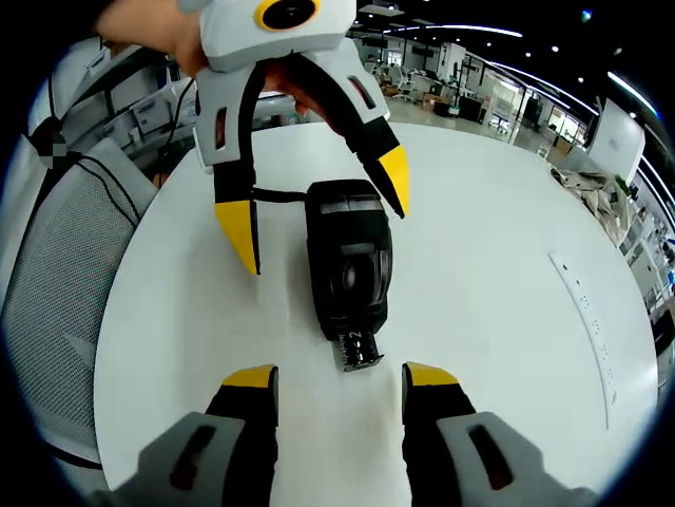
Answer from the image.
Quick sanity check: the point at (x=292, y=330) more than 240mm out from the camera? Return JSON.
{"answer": false}
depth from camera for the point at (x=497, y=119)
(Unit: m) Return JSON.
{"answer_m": 3.339}
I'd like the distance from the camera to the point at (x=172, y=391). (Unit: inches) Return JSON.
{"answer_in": 4.4}
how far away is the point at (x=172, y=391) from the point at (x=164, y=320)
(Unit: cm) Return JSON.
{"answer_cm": 6.6}
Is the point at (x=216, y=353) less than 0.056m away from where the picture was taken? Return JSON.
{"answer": false}
